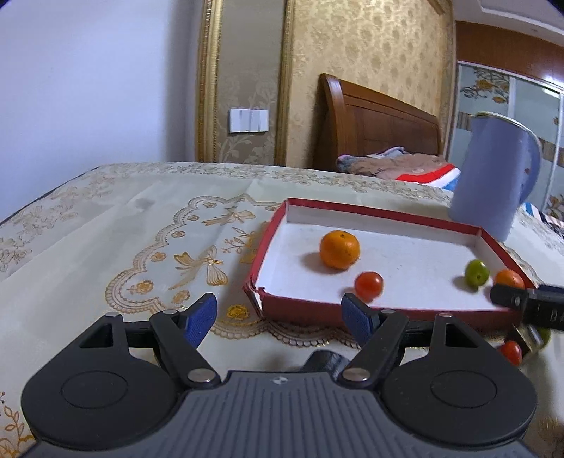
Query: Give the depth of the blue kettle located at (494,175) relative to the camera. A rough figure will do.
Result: Maybe 349 mm.
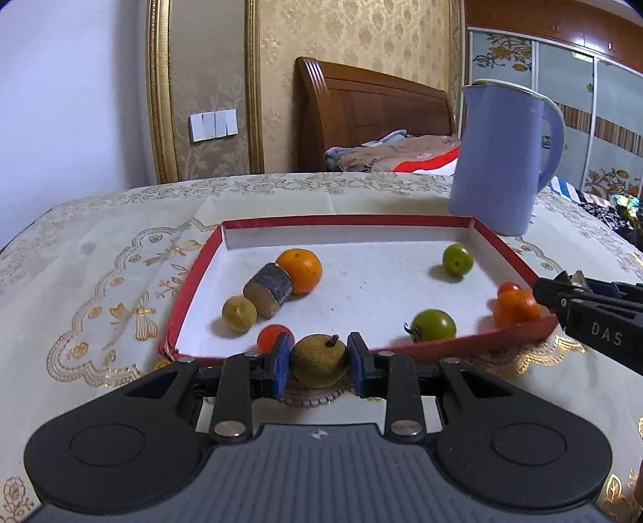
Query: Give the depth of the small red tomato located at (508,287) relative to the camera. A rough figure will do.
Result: Maybe 238 mm.
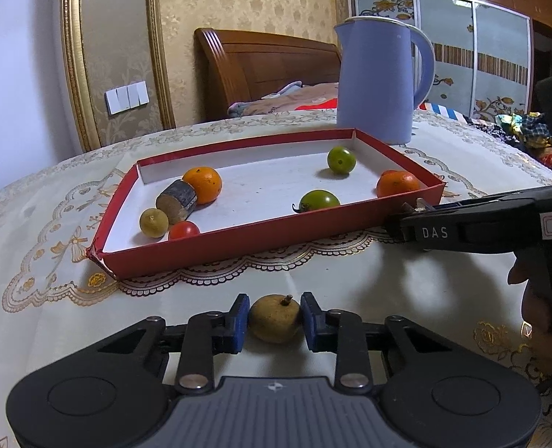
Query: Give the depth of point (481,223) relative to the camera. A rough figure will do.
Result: Maybe 102 mm.
